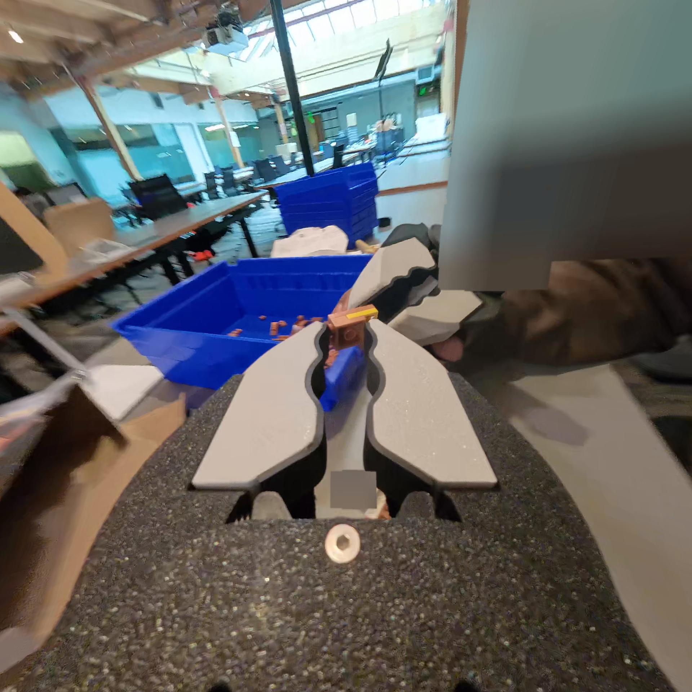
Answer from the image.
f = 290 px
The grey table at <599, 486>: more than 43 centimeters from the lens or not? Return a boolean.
false
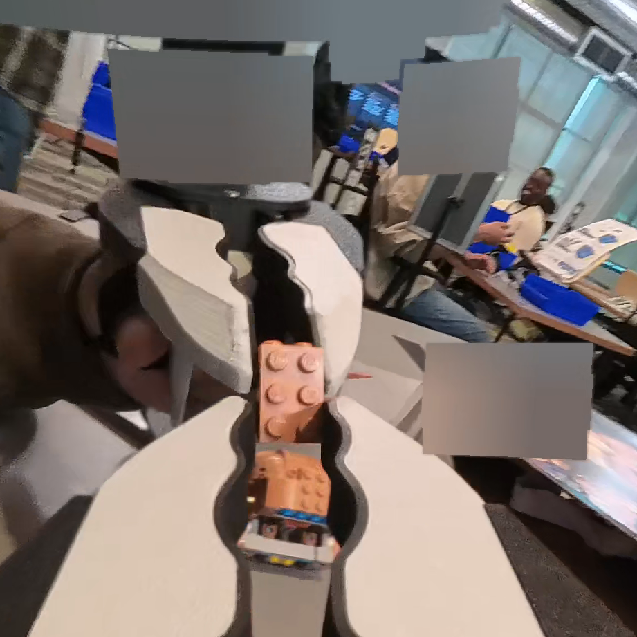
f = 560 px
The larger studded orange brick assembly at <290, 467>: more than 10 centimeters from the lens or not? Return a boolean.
true
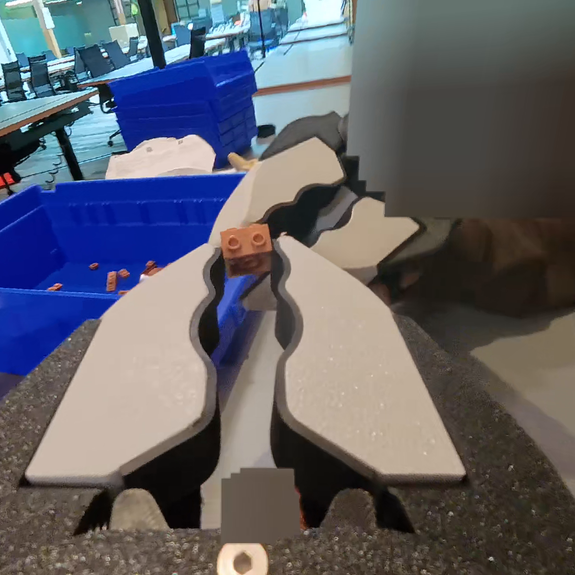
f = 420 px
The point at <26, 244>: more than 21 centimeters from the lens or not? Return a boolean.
true
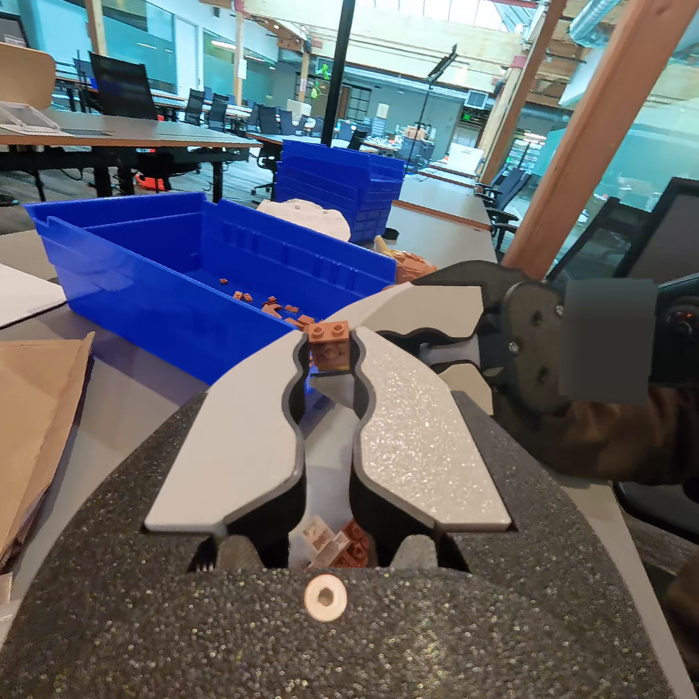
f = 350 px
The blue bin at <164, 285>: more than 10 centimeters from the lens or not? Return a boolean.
true
